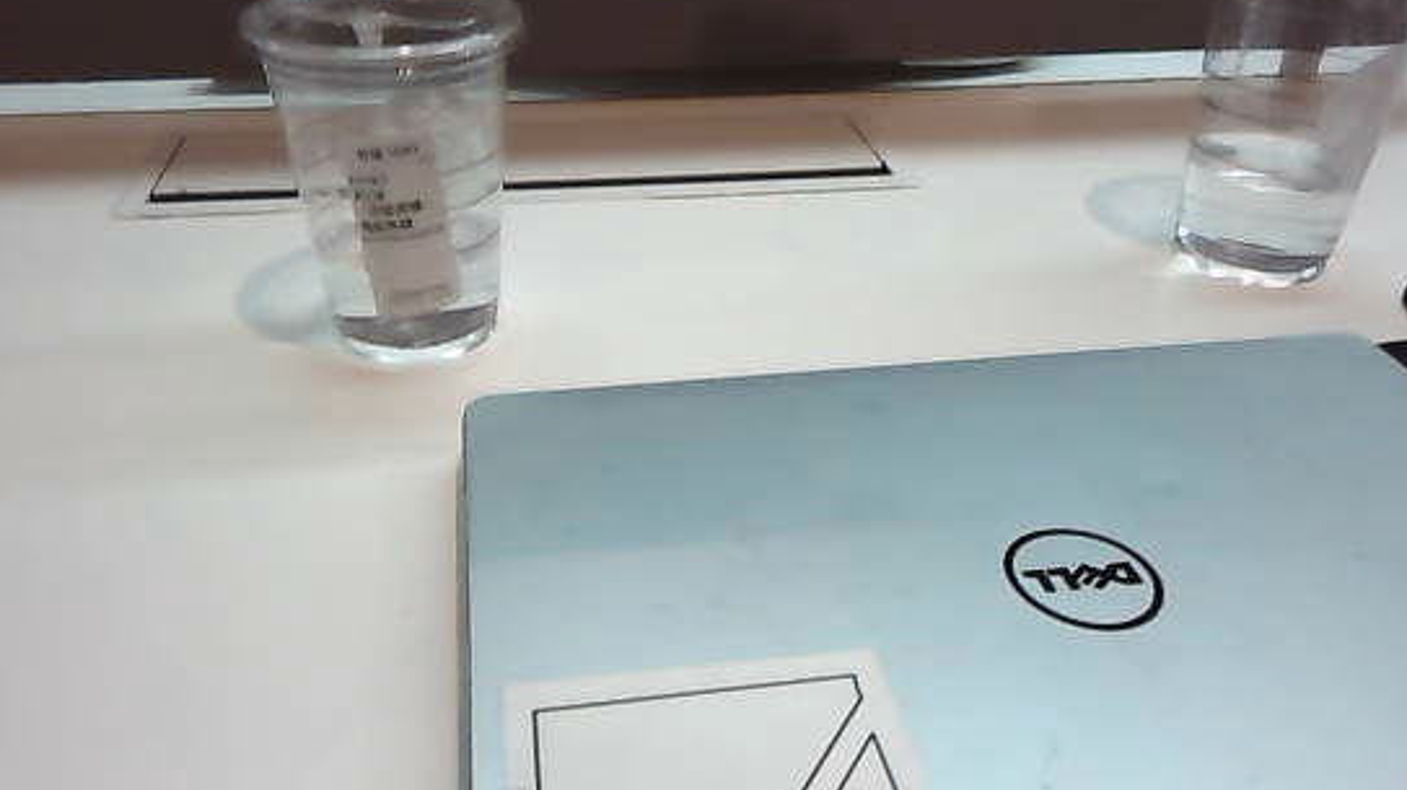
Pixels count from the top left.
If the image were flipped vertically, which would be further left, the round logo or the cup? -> the cup
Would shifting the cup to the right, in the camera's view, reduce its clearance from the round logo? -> yes
